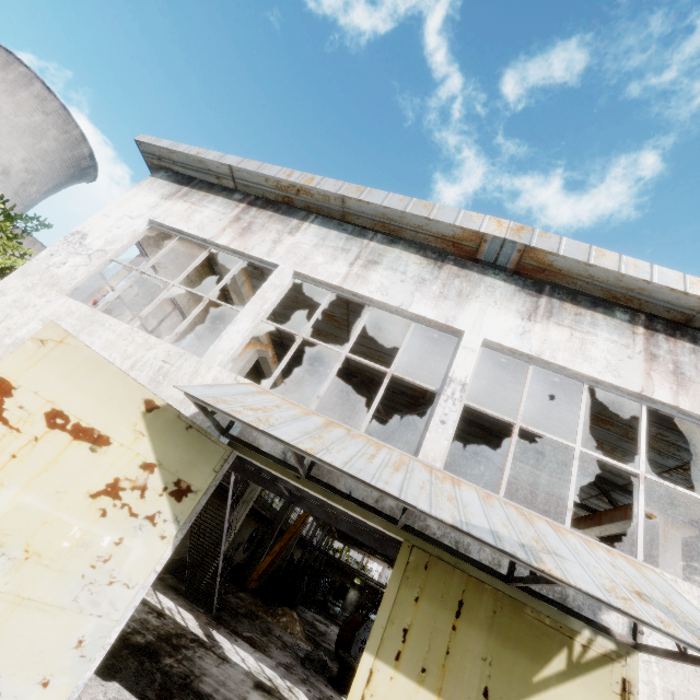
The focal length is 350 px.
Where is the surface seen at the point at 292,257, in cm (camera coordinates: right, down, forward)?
(-126, -203, 770)

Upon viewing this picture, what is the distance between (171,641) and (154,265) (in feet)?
33.0

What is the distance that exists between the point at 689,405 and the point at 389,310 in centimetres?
523

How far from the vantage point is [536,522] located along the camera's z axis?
442 centimetres

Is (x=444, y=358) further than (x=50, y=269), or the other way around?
(x=444, y=358)

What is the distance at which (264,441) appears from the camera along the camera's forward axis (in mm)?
5438

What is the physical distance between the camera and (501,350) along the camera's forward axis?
21.4 ft

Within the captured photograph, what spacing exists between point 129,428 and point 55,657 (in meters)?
2.46

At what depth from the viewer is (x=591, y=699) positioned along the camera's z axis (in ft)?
12.6

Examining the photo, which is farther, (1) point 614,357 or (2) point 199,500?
(1) point 614,357

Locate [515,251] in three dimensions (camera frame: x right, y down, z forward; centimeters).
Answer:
(340, -203, 718)

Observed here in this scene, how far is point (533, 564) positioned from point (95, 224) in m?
10.5

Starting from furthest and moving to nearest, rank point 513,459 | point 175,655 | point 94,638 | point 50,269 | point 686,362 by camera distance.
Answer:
1. point 513,459
2. point 175,655
3. point 50,269
4. point 686,362
5. point 94,638

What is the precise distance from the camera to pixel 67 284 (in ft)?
24.1

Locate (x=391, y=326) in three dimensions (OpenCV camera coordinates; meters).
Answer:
(1.28, -0.74, 10.95)

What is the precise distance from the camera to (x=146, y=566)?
4.43 m

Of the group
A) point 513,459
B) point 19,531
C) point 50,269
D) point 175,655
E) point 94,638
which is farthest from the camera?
point 513,459

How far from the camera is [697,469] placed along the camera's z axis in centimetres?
956

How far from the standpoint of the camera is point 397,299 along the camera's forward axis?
23.0 ft

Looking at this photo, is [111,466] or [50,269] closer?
[111,466]

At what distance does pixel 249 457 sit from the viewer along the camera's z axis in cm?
529

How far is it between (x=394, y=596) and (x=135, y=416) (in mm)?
3927

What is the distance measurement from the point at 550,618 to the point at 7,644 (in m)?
5.90
